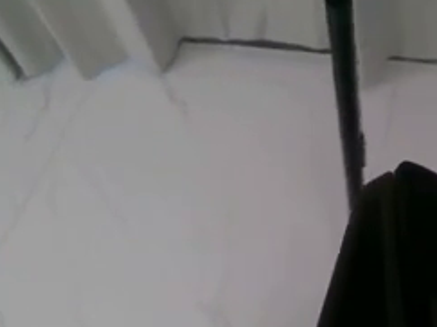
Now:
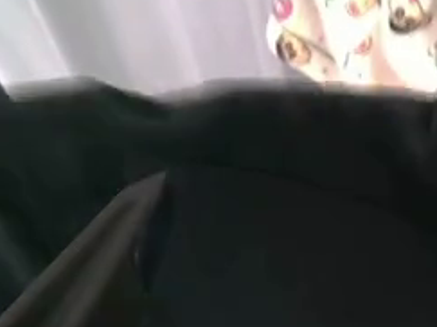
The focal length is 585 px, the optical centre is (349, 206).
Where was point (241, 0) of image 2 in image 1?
out of view
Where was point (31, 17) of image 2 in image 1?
out of view
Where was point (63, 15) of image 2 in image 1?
out of view
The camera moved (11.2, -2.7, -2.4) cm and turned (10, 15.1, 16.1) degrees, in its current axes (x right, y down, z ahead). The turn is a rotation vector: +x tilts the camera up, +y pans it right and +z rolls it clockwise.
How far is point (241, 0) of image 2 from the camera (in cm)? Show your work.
Match in image 1: out of view, so can't triangulate
Depth: about 122.4 cm
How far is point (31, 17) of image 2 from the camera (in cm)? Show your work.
Match in image 1: out of view, so can't triangulate
Depth: about 111.6 cm
